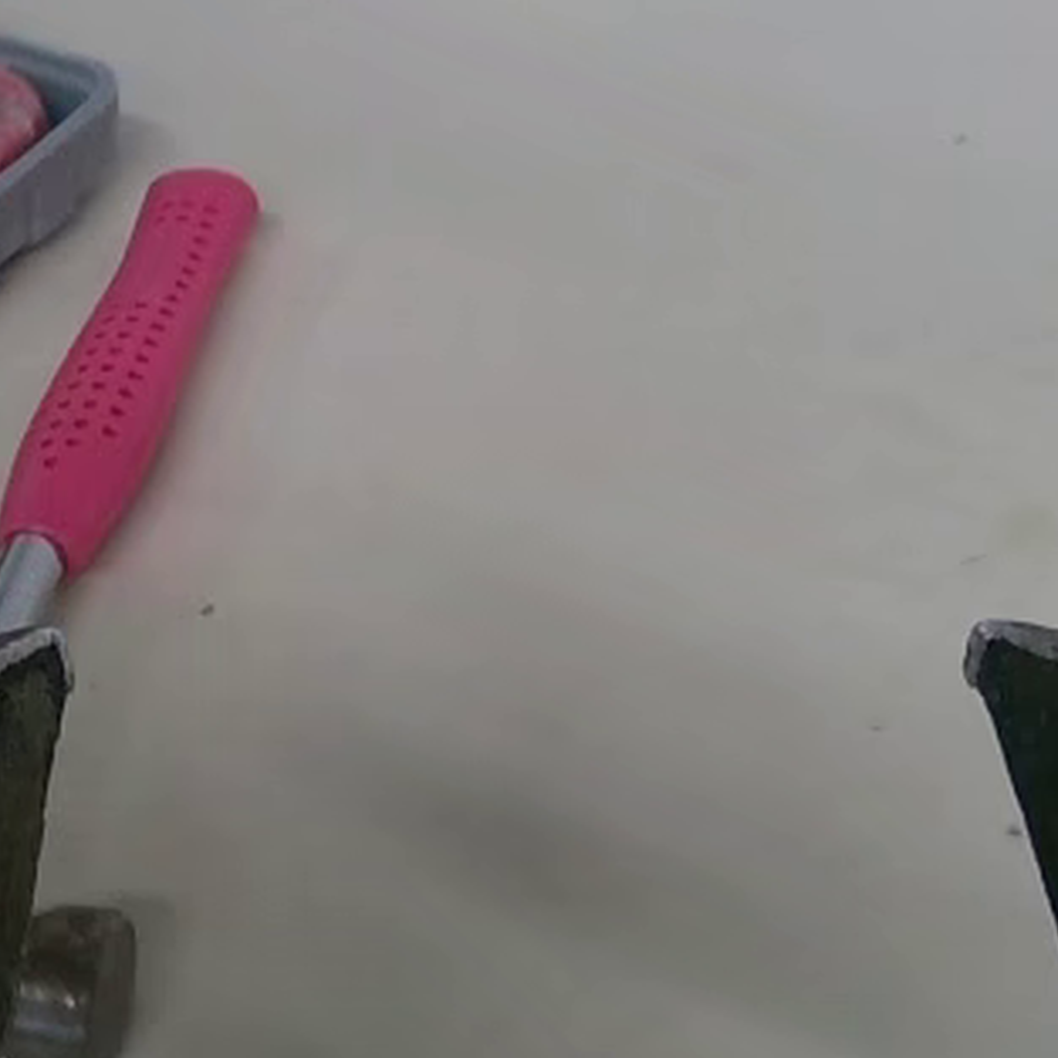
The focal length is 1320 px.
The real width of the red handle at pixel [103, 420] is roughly 2.0 centimeters.
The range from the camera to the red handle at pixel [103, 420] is 21.2 centimeters.
